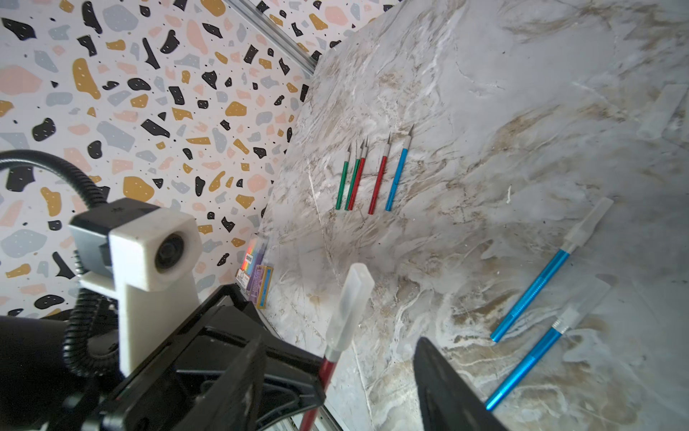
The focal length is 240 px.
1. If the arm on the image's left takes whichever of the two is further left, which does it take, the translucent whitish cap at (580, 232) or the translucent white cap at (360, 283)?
the translucent white cap
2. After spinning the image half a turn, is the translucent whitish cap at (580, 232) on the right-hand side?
no
